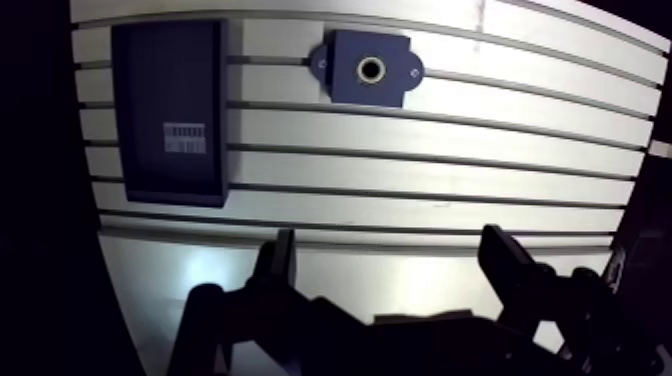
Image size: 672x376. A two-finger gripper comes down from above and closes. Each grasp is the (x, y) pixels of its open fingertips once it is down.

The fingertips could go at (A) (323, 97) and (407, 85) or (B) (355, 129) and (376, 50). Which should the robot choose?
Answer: A

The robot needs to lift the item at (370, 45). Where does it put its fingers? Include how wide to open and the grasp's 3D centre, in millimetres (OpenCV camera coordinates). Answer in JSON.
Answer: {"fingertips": [[354, 107], [361, 23]], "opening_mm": 90, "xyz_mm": [38, -130, 382]}

